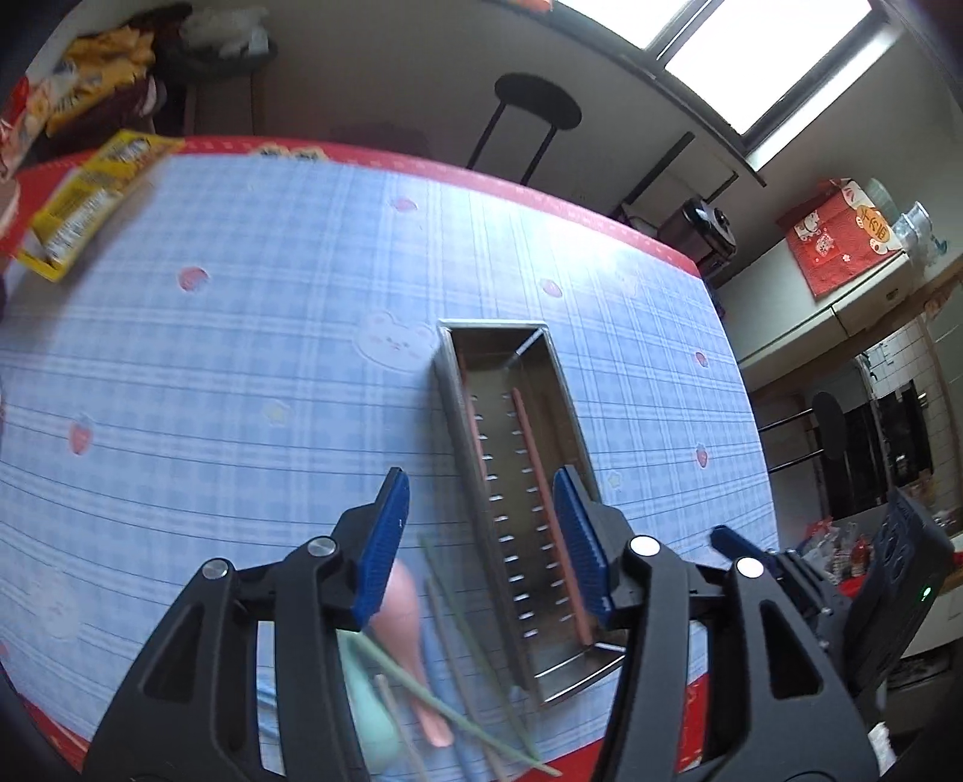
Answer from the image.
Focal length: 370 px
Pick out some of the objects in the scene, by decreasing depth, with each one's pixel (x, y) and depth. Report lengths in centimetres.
1. black chair: [534, 94], 73.5 cm
2. metal cutlery tray: [479, 364], 30.7 cm
3. chopstick: [583, 629], 24.3 cm
4. chopstick: [480, 659], 20.9 cm
5. pink spoon: [396, 625], 18.8 cm
6. chopstick: [365, 645], 17.5 cm

